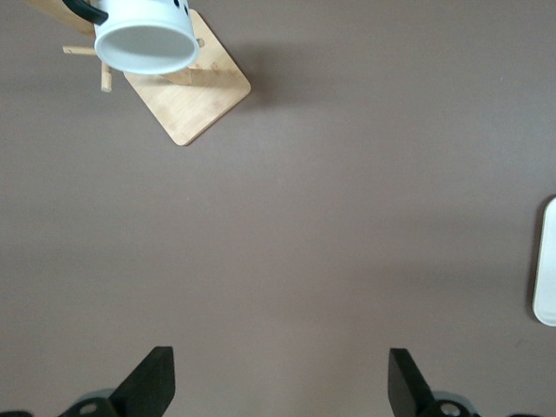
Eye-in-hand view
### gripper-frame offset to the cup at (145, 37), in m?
It's 0.139m to the left, 0.227m up and 0.195m forward in the gripper's frame.

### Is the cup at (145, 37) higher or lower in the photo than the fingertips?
The cup at (145, 37) is higher in the photo.

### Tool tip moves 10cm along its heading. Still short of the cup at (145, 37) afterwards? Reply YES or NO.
YES

